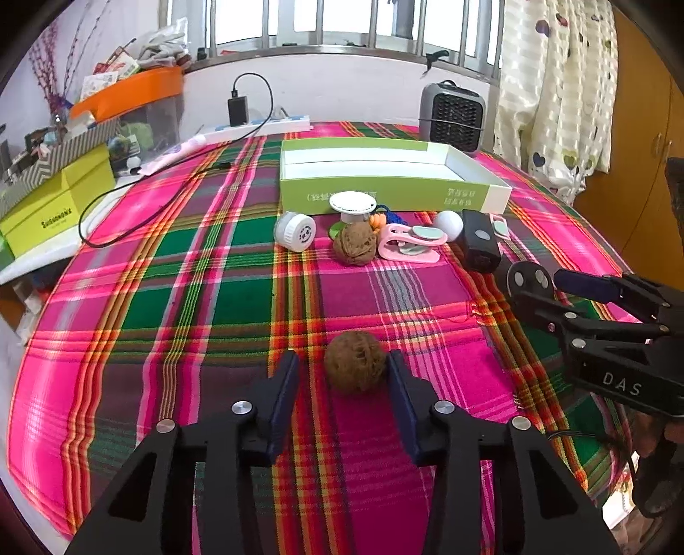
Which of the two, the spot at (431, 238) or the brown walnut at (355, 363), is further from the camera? spot at (431, 238)
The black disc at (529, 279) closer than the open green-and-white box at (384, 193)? yes
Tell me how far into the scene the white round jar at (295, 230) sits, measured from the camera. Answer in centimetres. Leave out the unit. 17.1
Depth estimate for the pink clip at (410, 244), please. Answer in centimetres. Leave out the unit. 18.4
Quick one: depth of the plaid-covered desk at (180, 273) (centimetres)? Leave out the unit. 17.1
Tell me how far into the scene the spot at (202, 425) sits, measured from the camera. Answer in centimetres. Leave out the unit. 6.5
